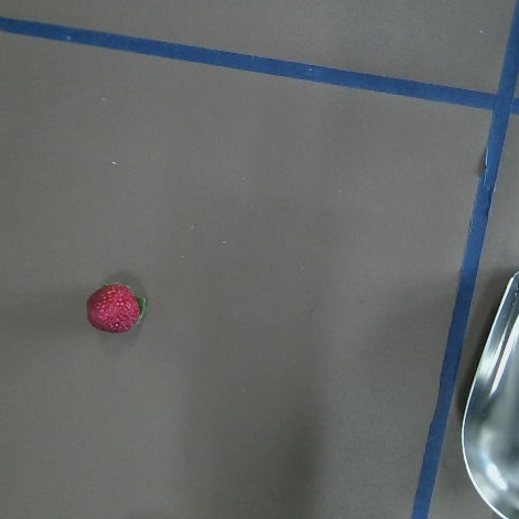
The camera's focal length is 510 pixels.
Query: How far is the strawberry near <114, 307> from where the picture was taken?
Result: approximately 31.5 centimeters
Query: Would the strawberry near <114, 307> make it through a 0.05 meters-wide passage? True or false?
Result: true
